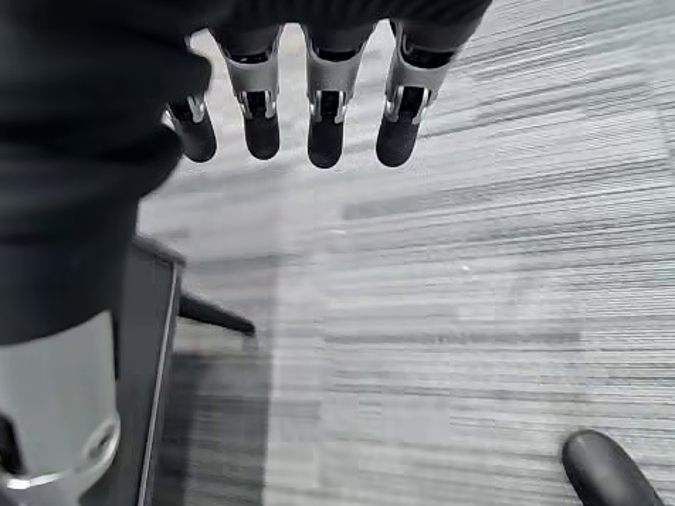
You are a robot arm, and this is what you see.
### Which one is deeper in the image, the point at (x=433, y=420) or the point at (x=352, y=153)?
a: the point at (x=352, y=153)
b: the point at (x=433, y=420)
a

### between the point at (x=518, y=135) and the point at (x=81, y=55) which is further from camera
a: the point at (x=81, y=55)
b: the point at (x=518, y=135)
b

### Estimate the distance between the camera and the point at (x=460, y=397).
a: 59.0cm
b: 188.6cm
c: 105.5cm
a

